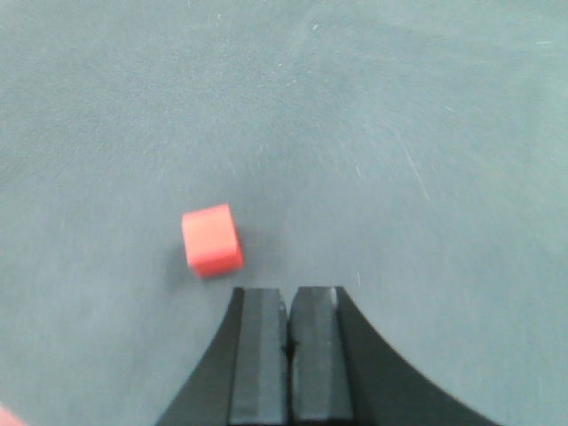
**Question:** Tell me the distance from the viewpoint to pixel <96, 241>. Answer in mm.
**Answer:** around 345 millimeters

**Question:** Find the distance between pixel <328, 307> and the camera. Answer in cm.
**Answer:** around 11 centimeters

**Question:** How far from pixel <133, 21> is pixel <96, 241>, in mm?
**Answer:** around 253 millimeters

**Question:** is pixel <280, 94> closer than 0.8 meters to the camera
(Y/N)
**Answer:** Y

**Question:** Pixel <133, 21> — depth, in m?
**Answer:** around 0.47 meters

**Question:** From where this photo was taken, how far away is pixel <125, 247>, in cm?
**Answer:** around 34 centimeters

